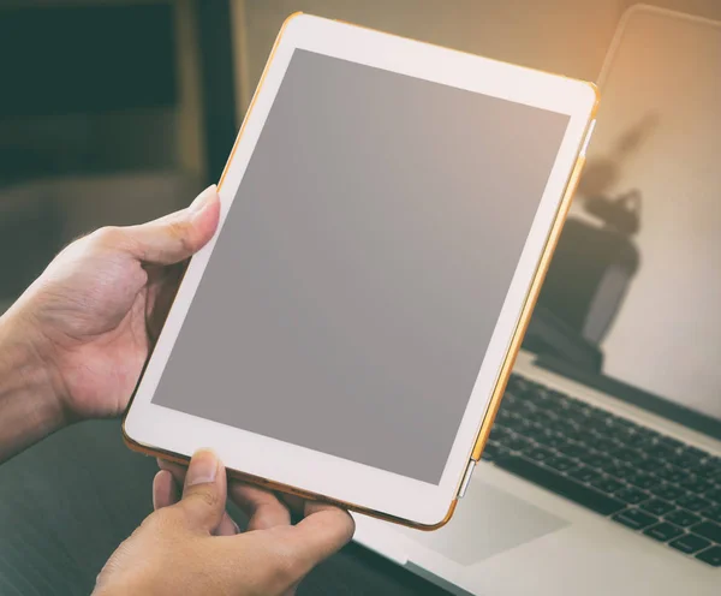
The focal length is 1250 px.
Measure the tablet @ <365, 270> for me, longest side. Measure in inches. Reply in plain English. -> Lengthwise, the tablet @ <365, 270> comes in at around 10.8 in.
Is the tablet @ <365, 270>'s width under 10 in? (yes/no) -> yes
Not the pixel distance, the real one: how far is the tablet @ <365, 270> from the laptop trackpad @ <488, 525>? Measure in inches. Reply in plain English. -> distance from the tablet @ <365, 270> to the laptop trackpad @ <488, 525> is roughly 6.6 in
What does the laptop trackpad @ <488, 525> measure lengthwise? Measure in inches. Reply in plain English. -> The estimated length of the laptop trackpad @ <488, 525> is 3.6 in.
